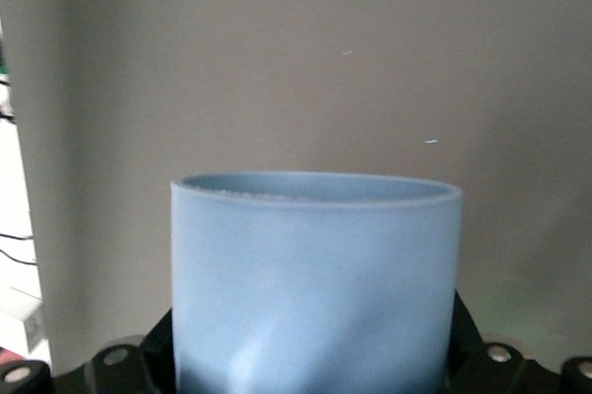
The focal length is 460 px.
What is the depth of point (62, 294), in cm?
104.9
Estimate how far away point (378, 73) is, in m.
0.575
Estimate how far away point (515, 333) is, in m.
0.762
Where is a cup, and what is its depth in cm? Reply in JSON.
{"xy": [314, 297], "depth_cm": 9.1}
